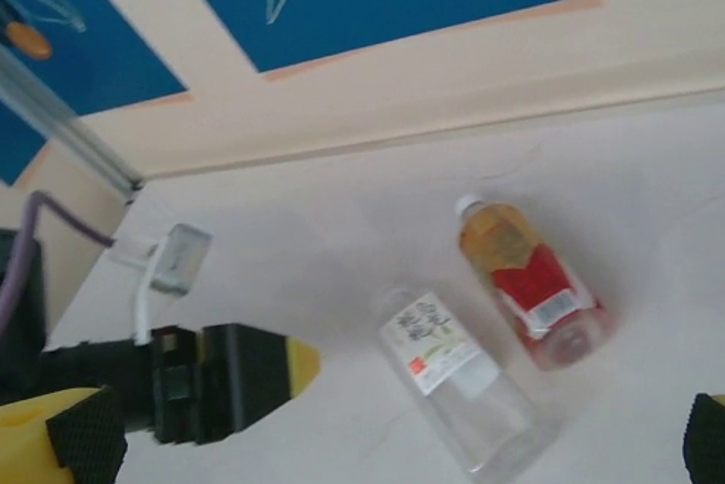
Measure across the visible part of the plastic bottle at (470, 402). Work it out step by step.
Physical size ~ 18.6 cm
Opposite edges: (383, 299), (524, 467)
Apparent size = sqrt((524 - 383)**2 + (467 - 299)**2) = 219 px
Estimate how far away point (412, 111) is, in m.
0.71
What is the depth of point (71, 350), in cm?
33.2
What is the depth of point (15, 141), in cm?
84.2
